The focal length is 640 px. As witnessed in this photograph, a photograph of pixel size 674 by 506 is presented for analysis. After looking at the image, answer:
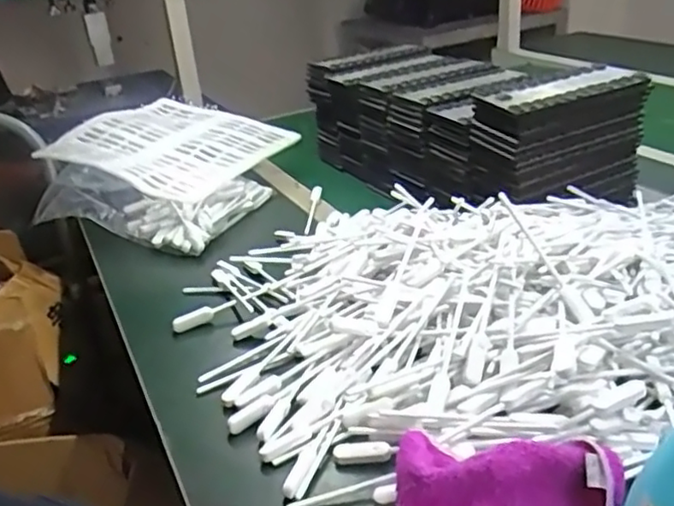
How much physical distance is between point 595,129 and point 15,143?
1.233 m

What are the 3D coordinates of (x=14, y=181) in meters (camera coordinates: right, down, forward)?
(-0.717, -0.159, 1.414)

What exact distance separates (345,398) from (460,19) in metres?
2.039

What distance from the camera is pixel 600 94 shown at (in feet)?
2.400

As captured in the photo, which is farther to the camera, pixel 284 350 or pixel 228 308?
pixel 228 308

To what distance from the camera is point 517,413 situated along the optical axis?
1.638 ft

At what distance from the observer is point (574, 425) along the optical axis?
0.488 metres

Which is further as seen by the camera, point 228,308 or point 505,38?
point 505,38

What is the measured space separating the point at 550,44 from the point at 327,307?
4.417 feet

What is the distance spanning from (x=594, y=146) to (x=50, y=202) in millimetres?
755

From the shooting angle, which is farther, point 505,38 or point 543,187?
point 505,38

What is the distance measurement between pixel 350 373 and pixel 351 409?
39 mm

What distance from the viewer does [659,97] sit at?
4.087 ft

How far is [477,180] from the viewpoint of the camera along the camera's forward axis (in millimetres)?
778

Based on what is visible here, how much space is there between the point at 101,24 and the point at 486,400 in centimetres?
139.5

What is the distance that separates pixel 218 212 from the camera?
0.888 meters

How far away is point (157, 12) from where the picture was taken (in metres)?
2.272

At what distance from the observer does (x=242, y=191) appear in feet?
3.075

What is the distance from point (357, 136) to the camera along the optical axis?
982 mm

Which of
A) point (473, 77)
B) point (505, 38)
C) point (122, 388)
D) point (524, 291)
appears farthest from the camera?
point (505, 38)

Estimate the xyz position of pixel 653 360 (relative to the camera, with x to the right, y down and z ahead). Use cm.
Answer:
(26.8, 9.1, 53.8)

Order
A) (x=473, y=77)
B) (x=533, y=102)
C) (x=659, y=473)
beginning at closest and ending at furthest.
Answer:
(x=659, y=473), (x=533, y=102), (x=473, y=77)

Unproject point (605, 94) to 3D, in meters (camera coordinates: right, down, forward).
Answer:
(0.309, -0.183, 0.734)
